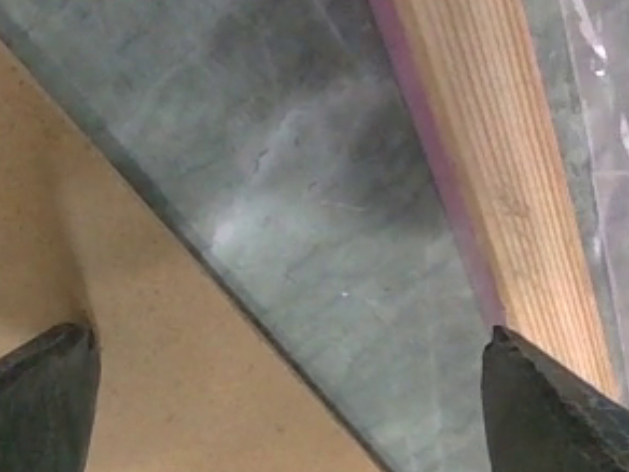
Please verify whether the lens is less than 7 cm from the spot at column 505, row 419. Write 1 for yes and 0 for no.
0
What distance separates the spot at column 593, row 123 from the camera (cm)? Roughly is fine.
16
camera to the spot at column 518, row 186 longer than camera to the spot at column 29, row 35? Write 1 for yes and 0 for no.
1
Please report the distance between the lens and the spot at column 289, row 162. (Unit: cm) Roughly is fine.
15
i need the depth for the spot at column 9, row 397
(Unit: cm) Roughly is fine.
11
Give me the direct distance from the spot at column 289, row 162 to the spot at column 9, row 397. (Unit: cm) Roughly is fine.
6
